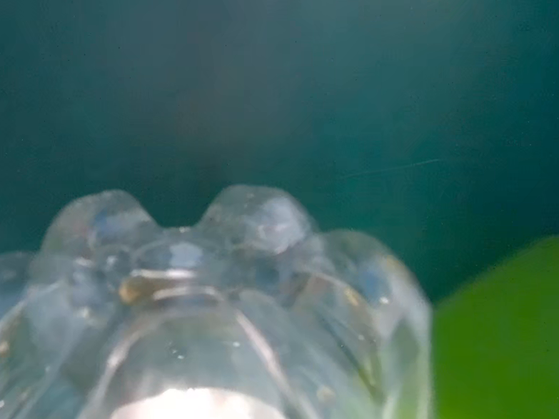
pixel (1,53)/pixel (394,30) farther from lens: pixel (394,30)
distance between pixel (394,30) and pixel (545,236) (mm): 208
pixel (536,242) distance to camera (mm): 342
